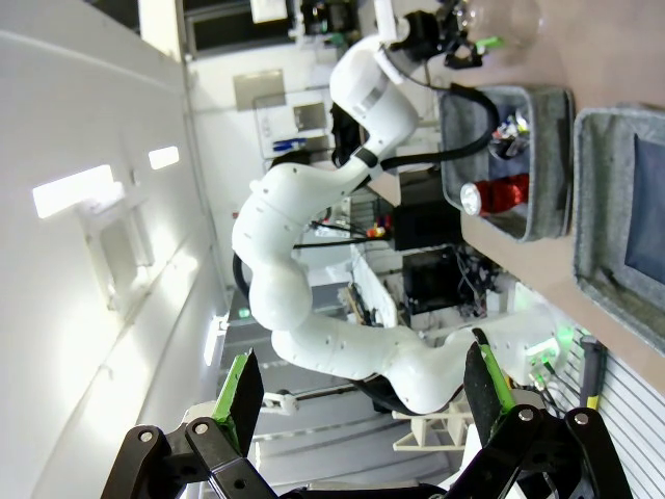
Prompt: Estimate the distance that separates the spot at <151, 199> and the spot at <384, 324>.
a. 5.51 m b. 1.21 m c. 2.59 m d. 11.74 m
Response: c

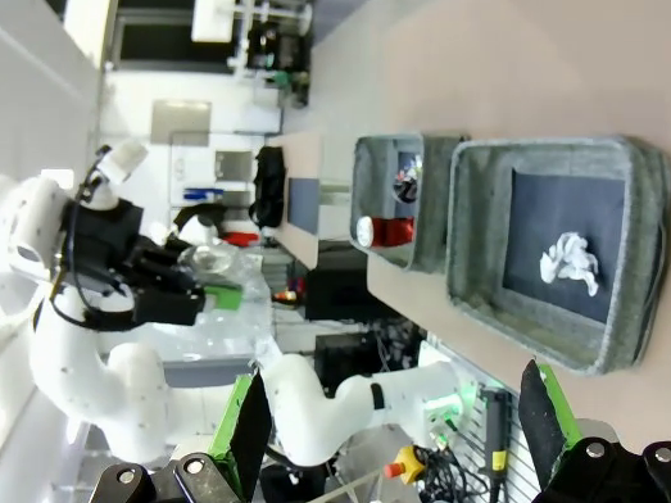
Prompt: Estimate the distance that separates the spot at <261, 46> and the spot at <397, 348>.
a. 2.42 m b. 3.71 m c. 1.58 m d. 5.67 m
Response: b

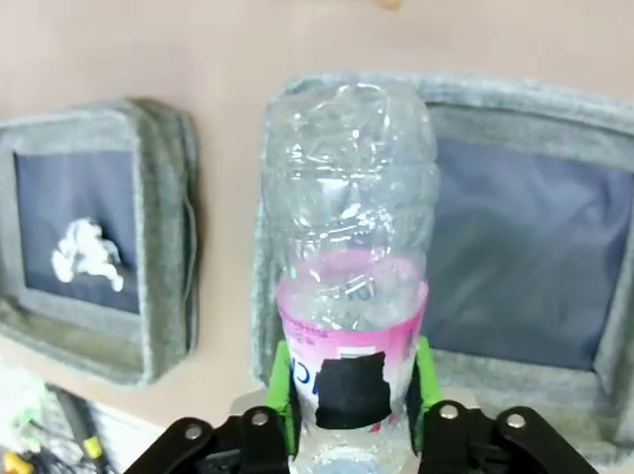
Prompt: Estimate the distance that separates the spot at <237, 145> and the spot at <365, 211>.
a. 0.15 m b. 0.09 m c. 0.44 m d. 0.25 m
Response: d

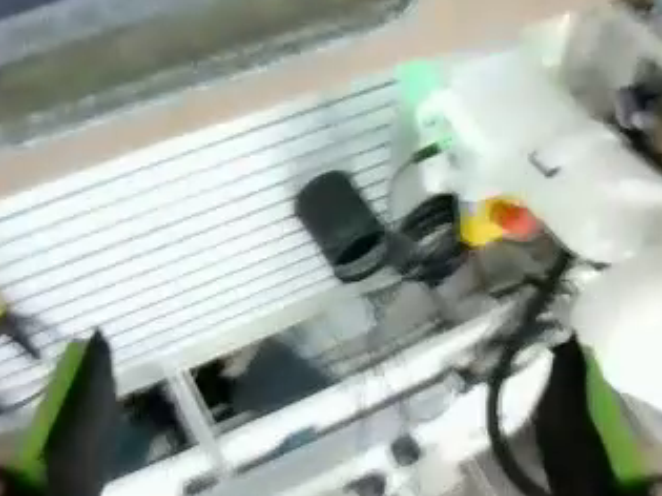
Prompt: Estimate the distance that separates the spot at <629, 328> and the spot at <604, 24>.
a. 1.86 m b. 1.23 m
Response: a

